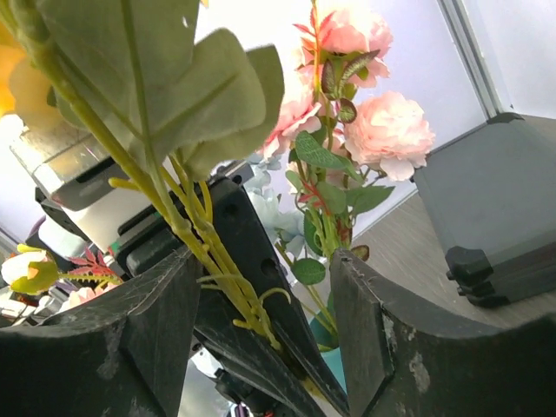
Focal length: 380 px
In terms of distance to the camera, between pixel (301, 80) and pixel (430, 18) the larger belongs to pixel (430, 18).
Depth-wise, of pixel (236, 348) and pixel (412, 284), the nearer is pixel (236, 348).
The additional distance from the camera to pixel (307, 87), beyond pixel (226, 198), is 4 in.
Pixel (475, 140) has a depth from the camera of 27 in.
